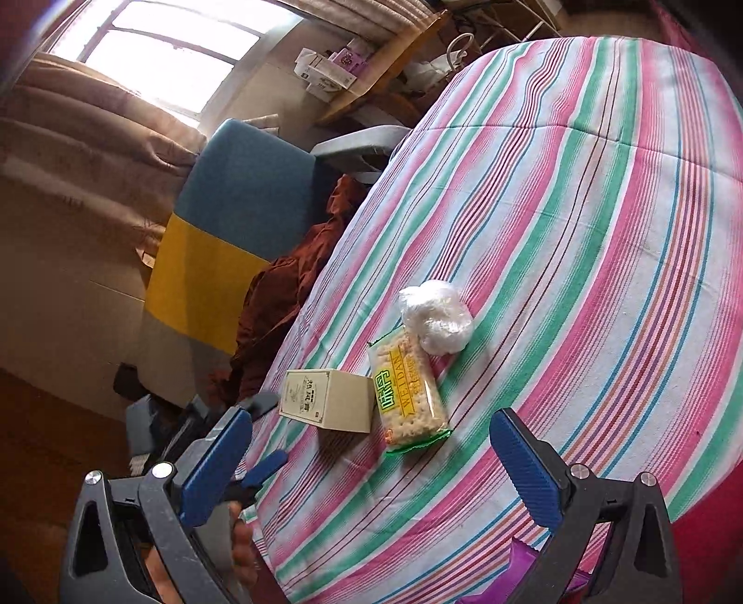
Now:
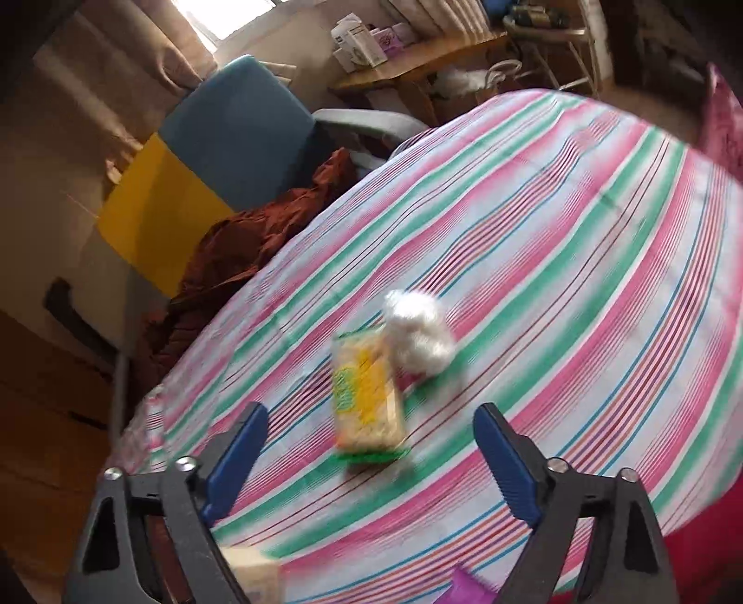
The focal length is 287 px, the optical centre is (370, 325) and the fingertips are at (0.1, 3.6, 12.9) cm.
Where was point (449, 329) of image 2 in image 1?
[465, 305]
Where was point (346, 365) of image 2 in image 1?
[381, 367]
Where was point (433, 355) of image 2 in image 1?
[451, 336]
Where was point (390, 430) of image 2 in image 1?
[429, 416]
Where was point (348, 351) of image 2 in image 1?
[381, 354]
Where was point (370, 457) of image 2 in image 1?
[418, 446]
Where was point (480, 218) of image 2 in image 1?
[470, 193]
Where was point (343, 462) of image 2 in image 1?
[397, 457]
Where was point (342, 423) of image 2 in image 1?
[387, 421]
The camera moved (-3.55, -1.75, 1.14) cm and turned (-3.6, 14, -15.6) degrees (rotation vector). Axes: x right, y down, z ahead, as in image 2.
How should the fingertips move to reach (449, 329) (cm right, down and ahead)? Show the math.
Same point in image 1: (465, 305)
Lens distortion: small
Without the rotation = (465, 305) rotated by (3.6, -14, 15.6) degrees = (397, 304)
Disparity in x = 397 - 449 = -52 px
Pixels from centre = 397 - 370 = 27 px
Depth = (focal length * move right - pixels from centre * move ahead) / disparity = (287 * (-3.55) - 27 * 1.14) / (-52) = (-1018.85 - 30.78) / (-52) = -1049.63 / (-52) = 20.2 cm
Right of the camera: about 5.7 cm
Down from the camera: about 0.2 cm
Offset = (right, down, depth) - fingertips = (5.7, 0.2, 20.2) - (0.1, 3.6, 12.9) = (5.6, -3.4, 7.3) cm
Is that point where the fingertips would close? no
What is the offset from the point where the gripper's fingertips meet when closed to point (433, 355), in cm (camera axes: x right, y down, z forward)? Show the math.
Same point in image 1: (451, 336)
Lens distortion: small
Without the rotation = (451, 336) rotated by (3.6, -14, 15.6) degrees = (376, 329)
Disparity in x = 376 - 433 = -57 px
Pixels from centre = 376 - 370 = 6 px
Depth = (focal length * move right - pixels from centre * move ahead) / disparity = (287 * (-3.55) - 6 * 1.14) / (-57) = (-1018.85 - 6.84) / (-57) = -1025.69 / (-57) = 18.0 cm
Right of the camera = (x - centre x) * depth / focal length = (433 - 370) * 18.0 / 287 = 4.0 cm
Down from the camera = (y - centre y) * depth / focal length = (355 - 325) * 18.0 / 287 = 1.9 cm
Offset = (right, down, depth) - fingertips = (4.0, 1.9, 18.0) - (0.1, 3.6, 12.9) = (3.9, -1.7, 5.1) cm
Is that point where the fingertips would close? no
